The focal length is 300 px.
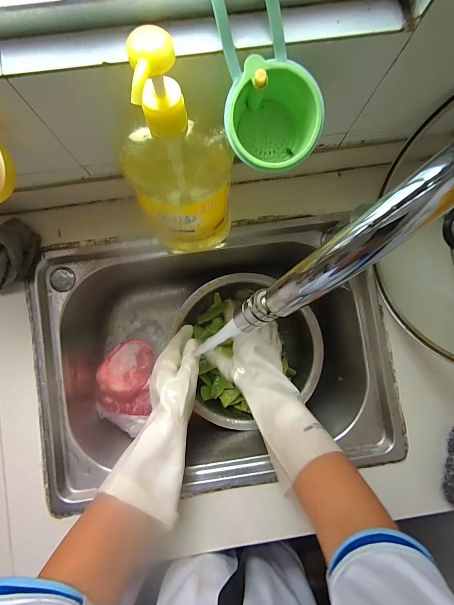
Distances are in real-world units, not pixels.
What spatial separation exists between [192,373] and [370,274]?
1.020ft

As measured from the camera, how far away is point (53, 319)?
0.459 m

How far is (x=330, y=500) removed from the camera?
0.333 meters

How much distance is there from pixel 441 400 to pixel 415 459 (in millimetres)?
142

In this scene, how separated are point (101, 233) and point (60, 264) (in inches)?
3.11

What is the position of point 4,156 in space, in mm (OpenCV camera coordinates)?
(-207, -136, 282)

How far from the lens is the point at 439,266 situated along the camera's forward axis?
1.495 feet

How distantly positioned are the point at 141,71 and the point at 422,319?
1.606ft

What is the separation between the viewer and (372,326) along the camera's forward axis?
463 mm

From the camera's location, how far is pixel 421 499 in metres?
0.563

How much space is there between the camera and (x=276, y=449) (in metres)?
0.398

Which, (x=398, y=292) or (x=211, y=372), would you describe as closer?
(x=398, y=292)

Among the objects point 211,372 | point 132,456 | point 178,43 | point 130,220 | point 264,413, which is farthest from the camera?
point 211,372

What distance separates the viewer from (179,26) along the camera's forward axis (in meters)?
0.260

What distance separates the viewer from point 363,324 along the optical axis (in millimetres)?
473

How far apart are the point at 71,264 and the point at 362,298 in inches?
17.94

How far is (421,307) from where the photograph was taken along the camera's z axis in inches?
18.61

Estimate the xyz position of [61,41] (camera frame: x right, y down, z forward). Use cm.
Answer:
(-15.3, -24.0, 27.8)

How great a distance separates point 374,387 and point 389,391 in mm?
20

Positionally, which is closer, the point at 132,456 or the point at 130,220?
the point at 132,456

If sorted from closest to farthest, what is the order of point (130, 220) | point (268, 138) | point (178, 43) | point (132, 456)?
point (178, 43) < point (268, 138) < point (132, 456) < point (130, 220)

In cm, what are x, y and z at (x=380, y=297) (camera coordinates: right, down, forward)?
(23.4, -0.8, 46.3)

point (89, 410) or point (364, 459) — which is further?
point (89, 410)
